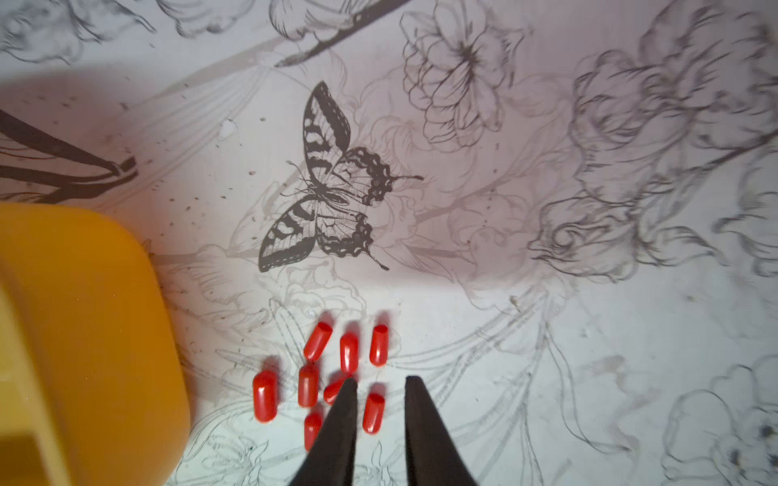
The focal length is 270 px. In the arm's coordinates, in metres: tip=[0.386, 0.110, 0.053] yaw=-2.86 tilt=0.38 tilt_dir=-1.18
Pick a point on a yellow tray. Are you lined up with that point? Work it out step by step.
Yellow tray: at (95, 407)
Where the gripper would land: (387, 338)
Offset right in the image ≈ -0.102 m
Offset up in the image ≈ -0.006 m
Image right, in the arm's axes = (cos(yaw), sin(yaw)) = (cos(-2.86), sin(-2.86)) = (-0.961, -0.278)
Image up, in the arm's axes = (-sin(yaw), cos(yaw)) = (0.278, -0.961)
Move = offset right × image right + offset up × image up = -0.102 × (-0.961, -0.278) + (-0.006) × (0.278, -0.961) = (0.096, 0.034) m
Goal = tip + move = (0.386, 0.110) + (0.096, 0.034) = (0.482, 0.144) m
Distance to move = √(0.096² + 0.034²) = 0.102 m
Lined up (within 0.02 m)? 0.102 ≥ 0.02, so no
